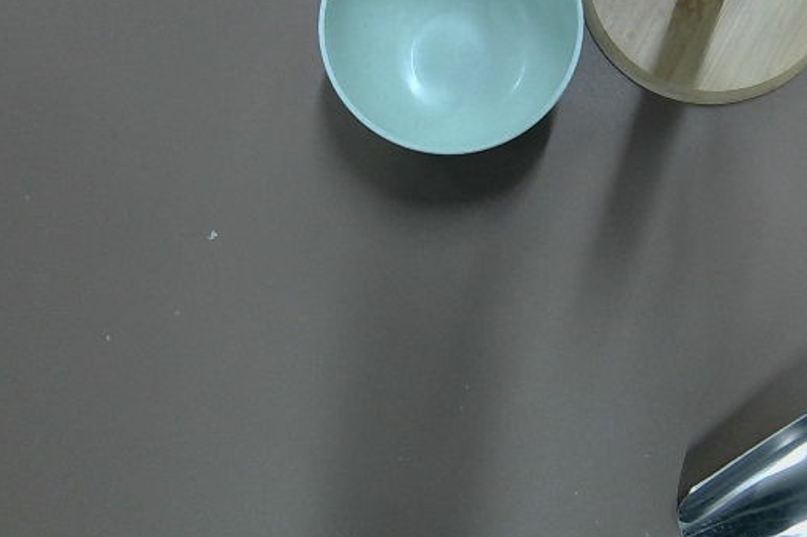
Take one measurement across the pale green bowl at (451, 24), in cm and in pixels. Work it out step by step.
Physical size ≈ 13.4 cm
Opposite edges: (318, 35), (580, 15)
Size in pixels = √((580 - 318)² + (35 - 15)²) = 263 px
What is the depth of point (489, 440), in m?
0.405
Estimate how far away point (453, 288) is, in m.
0.414
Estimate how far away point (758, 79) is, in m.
0.407
